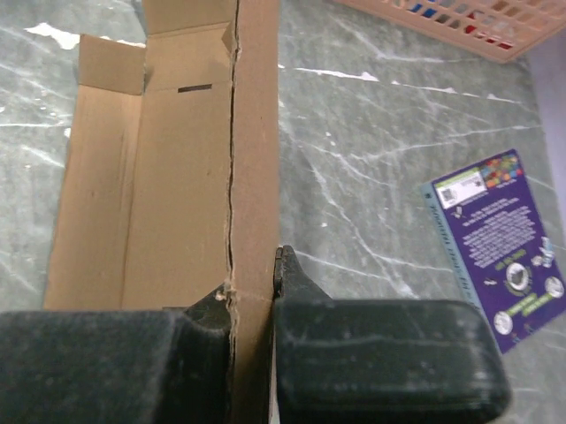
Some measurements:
So which is further, pixel column 550, row 400 or pixel column 551, row 41?
[A] pixel column 550, row 400
[B] pixel column 551, row 41
B
So which is further, pixel column 164, row 100 or pixel column 351, row 112?
[A] pixel column 351, row 112
[B] pixel column 164, row 100
A
So which is further, pixel column 452, row 17 or pixel column 149, row 223?
[A] pixel column 149, row 223
[B] pixel column 452, row 17
B
Find the distance between pixel column 542, row 299 and the camera.
[A] 81.2 cm
[B] 38.9 cm
B
Report the point-to-point distance between pixel column 542, row 299 and pixel column 351, row 112.
[A] 51.1 cm
[B] 30.1 cm
B
Tell me how far it is between pixel column 149, row 223 and pixel column 550, row 400.
[A] 47.4 cm
[B] 24.8 cm
[C] 13.0 cm
A
What is the true 3D distance from pixel column 164, row 100 to pixel column 452, row 17?
[A] 68.6 cm
[B] 48.5 cm
[C] 96.8 cm
[D] 34.4 cm
D
